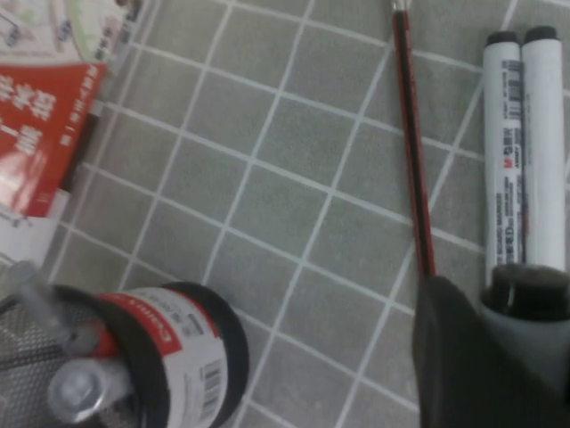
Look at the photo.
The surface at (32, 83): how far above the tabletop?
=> about 0.019 m
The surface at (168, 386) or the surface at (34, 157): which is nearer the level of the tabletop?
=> the surface at (34, 157)
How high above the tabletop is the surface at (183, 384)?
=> about 0.068 m
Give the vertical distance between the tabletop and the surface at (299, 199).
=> about 0.000 m
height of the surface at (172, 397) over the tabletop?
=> about 0.077 m
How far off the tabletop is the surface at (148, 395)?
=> about 0.090 m
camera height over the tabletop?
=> about 0.265 m
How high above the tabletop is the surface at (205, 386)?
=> about 0.050 m
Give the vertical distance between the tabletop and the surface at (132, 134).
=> about 0.000 m
